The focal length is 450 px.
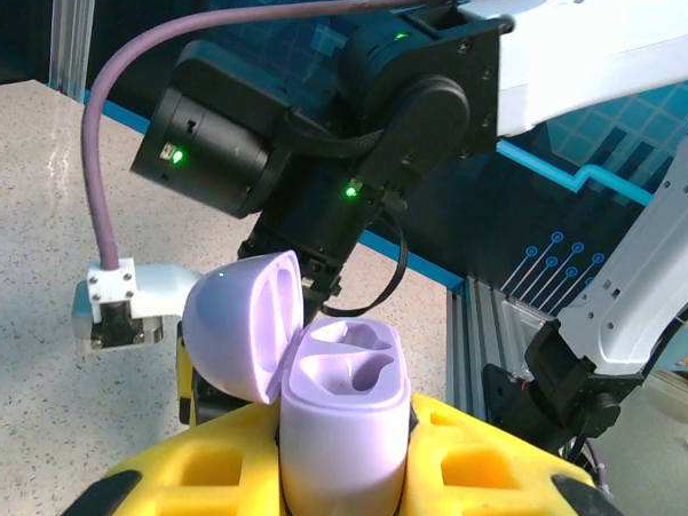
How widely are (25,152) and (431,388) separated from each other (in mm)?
546

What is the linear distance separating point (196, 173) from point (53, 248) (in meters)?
0.306

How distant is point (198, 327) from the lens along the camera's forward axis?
70mm

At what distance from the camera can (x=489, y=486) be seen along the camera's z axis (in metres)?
0.067

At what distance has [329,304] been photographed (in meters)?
0.533

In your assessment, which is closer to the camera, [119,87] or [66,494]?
[66,494]

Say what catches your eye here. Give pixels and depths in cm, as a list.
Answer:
- charging case [348,428]: 6.0 cm

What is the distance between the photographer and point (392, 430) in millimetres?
63

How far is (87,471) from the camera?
0.937 feet

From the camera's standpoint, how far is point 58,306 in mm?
375

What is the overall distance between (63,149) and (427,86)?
1.784 feet

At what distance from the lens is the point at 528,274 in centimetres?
72.5

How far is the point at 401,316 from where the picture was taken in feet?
1.894

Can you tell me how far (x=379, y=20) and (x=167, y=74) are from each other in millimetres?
580

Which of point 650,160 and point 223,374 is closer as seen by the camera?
point 223,374

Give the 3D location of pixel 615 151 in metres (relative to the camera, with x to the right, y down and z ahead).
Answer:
(0.377, -0.148, 0.621)

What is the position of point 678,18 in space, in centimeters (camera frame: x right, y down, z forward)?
(15.4, -11.0, 20.6)

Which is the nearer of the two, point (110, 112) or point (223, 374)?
point (223, 374)
